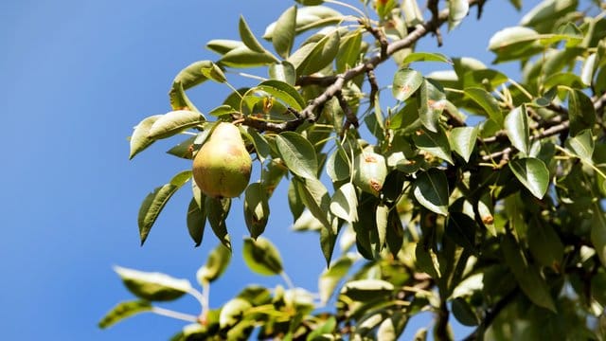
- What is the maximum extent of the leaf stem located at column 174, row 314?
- about 48 mm
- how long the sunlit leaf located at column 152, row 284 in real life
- about 78 mm
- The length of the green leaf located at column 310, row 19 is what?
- about 72 mm
